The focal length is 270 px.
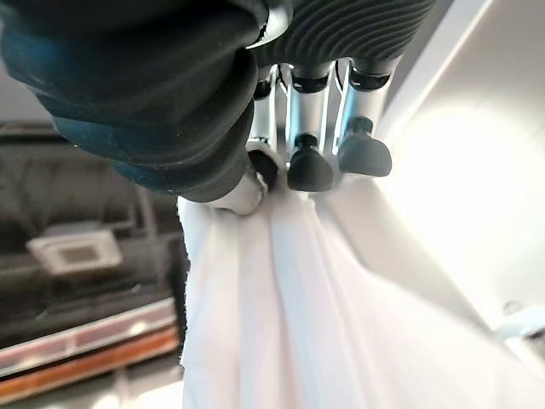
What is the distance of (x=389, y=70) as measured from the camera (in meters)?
0.108

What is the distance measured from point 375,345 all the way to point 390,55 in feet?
0.362

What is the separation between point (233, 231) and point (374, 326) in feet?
0.241

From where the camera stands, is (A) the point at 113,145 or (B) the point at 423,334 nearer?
(A) the point at 113,145

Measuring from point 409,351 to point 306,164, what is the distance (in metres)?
0.092

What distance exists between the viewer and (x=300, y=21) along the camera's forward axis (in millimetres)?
76

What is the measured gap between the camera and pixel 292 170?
129 mm

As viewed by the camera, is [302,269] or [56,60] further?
[302,269]

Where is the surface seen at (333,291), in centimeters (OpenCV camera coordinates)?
(3.0, 3.0, 10.8)

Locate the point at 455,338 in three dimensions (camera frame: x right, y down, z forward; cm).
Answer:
(8.8, 5.5, 12.2)

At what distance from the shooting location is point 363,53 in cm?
9.1

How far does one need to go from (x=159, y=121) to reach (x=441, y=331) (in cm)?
14.2

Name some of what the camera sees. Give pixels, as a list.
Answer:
- white cloth (297, 324)

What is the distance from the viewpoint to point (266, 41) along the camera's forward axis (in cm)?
6.4

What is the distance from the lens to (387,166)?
0.426 feet

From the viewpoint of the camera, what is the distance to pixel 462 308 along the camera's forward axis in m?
0.135

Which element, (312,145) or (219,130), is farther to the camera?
(312,145)

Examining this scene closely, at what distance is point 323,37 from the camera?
8.2cm
